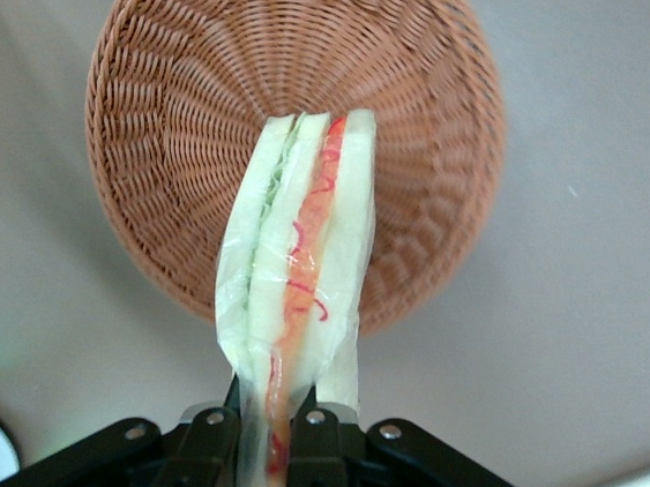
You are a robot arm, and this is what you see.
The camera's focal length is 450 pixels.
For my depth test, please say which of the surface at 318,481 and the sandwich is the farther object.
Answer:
the sandwich
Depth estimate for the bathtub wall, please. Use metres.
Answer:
no bathtub wall in this image
